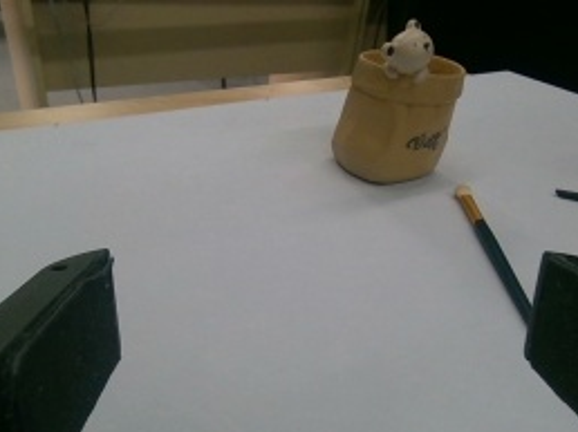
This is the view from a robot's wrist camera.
### I'd like to know the width of the pot located at column 399, row 124. Use centimetres. Just the number.
7.4

### Estimate depth: the pot located at column 399, row 124. Use centimetres. Just the number.
32.4

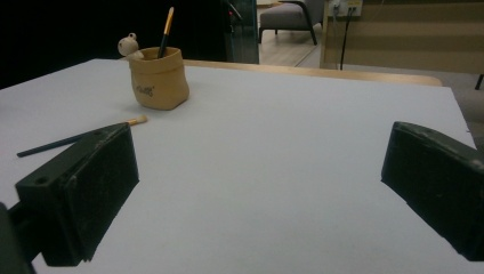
### I'd like to know the width of the tan fabric pot located at column 159, row 79. Use centimetres. Just the number.
8.0

### Estimate depth: the tan fabric pot located at column 159, row 79. Use centimetres. Just the number.
34.6

